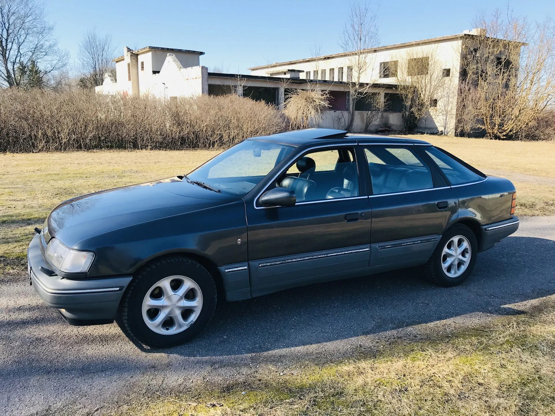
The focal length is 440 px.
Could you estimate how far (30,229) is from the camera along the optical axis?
21.3 feet

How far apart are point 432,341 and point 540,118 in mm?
36686

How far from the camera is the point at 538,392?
9.66 feet

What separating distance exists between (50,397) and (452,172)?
438cm

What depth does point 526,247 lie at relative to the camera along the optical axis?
632cm

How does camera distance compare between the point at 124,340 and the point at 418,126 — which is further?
the point at 418,126

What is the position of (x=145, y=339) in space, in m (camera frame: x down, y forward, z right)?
(0.99, 3.32, -1.00)

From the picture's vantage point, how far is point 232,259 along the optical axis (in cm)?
357

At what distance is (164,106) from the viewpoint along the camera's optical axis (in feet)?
73.4

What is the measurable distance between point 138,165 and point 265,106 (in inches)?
423

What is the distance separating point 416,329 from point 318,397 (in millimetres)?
1380

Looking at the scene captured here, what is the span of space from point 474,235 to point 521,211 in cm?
459

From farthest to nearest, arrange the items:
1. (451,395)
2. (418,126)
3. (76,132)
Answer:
(418,126)
(76,132)
(451,395)

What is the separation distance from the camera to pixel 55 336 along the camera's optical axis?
11.7 feet

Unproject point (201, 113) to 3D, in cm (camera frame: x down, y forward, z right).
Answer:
(-493, 2278, -394)

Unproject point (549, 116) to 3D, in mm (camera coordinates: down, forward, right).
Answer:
(-7017, 33750, 20961)

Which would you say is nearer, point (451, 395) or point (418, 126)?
point (451, 395)

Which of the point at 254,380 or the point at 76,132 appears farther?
the point at 76,132

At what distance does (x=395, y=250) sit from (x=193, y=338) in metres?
2.12

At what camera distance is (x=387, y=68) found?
42.2m

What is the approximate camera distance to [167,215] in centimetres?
342

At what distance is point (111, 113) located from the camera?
21188mm

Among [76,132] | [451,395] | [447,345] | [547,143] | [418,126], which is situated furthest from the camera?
[418,126]
